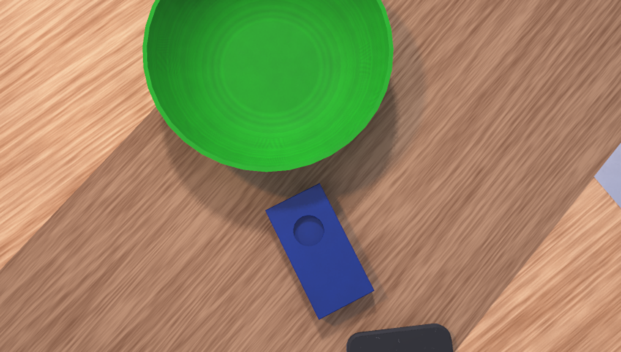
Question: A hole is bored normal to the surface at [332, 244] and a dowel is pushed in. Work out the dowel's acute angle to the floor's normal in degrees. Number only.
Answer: 0

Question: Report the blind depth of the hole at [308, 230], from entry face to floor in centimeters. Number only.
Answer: 0.4

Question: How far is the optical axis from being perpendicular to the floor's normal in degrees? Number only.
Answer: 82

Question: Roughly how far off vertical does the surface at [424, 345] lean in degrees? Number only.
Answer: 90

